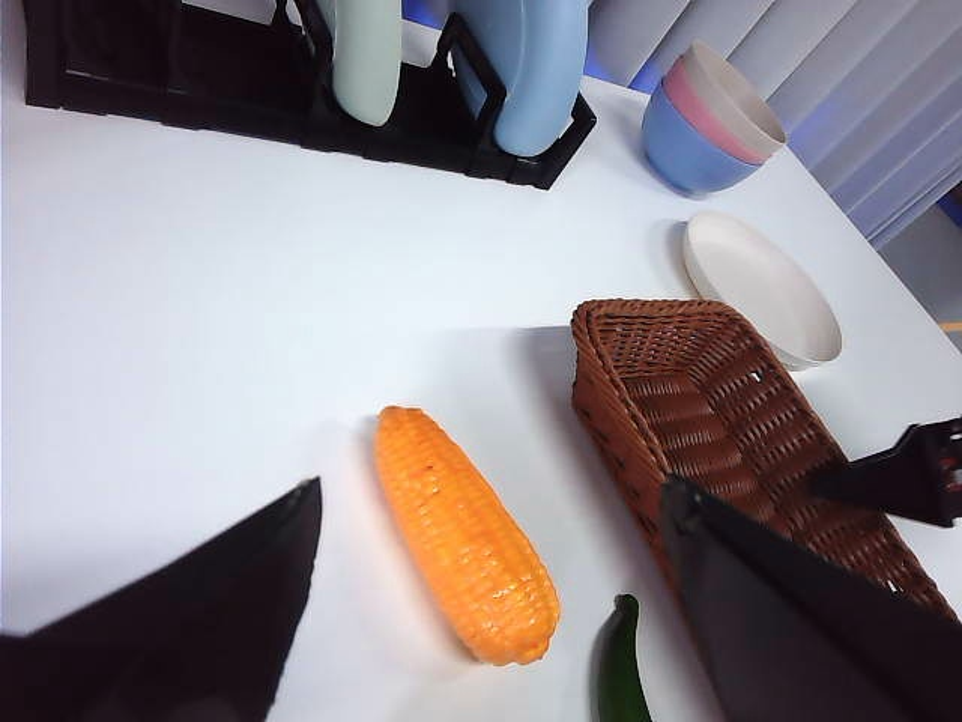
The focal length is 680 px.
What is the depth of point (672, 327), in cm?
49.0
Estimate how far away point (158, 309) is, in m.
0.356
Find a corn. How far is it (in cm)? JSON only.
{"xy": [492, 587], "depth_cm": 29.5}
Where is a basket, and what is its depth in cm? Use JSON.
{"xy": [683, 391], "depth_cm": 52.8}
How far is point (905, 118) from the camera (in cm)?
121.6
